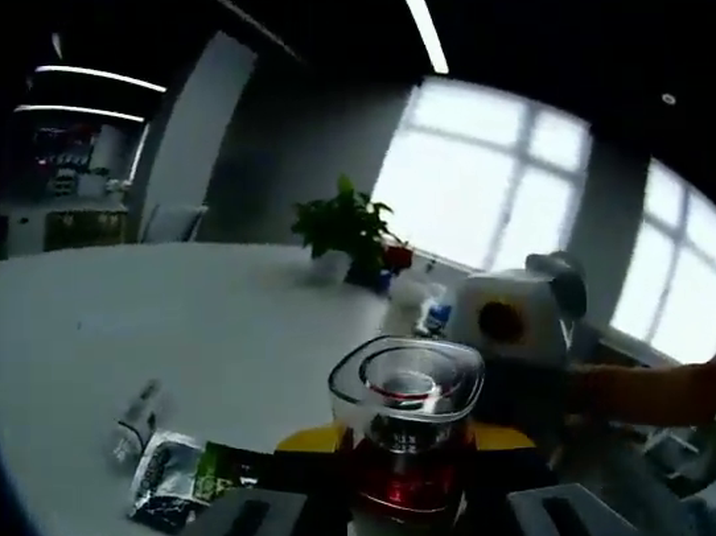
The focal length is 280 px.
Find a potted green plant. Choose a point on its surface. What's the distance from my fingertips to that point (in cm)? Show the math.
Where the fingertips would meet: pixel (391, 413), depth ~ 12.4 cm
Potted green plant: pixel (344, 229), depth ~ 90.3 cm
Forward = object depth - fingertip depth = 90.3 - 12.4 = 77.9 cm
Right of the fingertips ~ -17.4 cm
Down from the fingertips ~ -30.8 cm
Distance = sqrt(forward**2 + right**2 + down**2) = sqrt(77.9**2 + (-17.4)**2 + (-30.8)**2) = 85.6 cm
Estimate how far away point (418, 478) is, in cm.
7.5
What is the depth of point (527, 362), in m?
0.14
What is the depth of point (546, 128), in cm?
186.0
